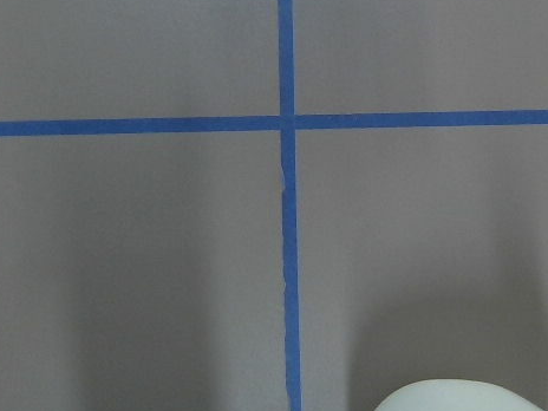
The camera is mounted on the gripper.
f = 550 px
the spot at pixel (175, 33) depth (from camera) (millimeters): 373
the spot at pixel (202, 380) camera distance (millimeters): 375
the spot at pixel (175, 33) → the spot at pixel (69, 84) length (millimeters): 79
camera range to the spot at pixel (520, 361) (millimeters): 369
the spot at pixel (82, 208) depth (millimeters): 375
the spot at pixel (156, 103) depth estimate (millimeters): 374
